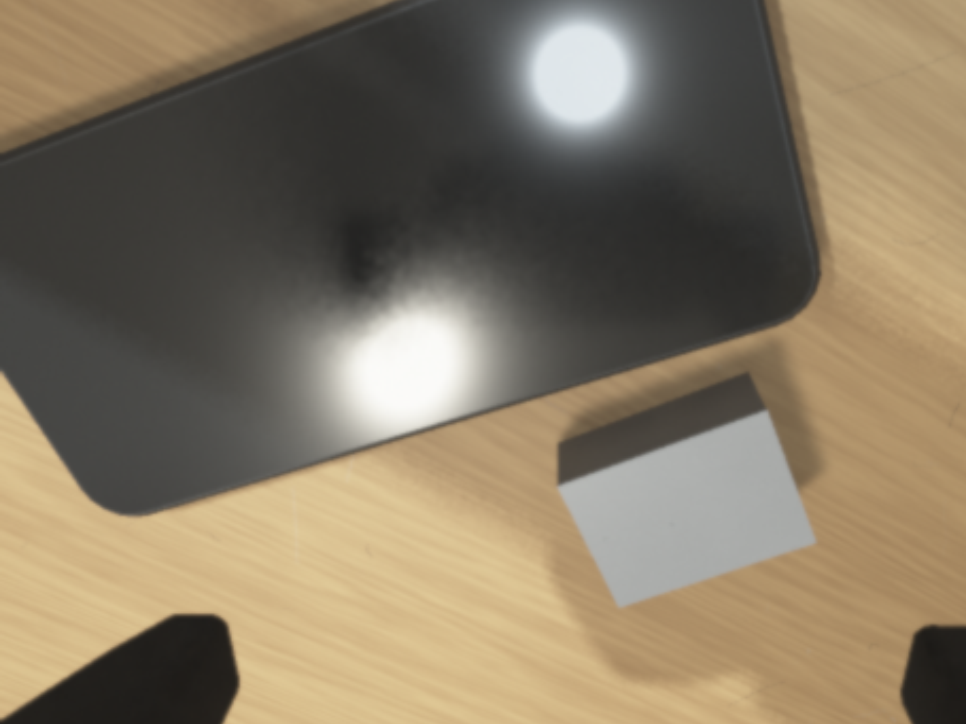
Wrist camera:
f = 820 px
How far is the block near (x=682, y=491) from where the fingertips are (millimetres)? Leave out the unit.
58
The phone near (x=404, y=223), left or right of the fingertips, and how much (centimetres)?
left: 3.0
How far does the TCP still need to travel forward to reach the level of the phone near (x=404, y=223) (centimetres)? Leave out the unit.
6.1
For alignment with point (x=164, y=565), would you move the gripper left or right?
left
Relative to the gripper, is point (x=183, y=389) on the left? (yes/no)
Yes
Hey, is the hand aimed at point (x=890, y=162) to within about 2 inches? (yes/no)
No
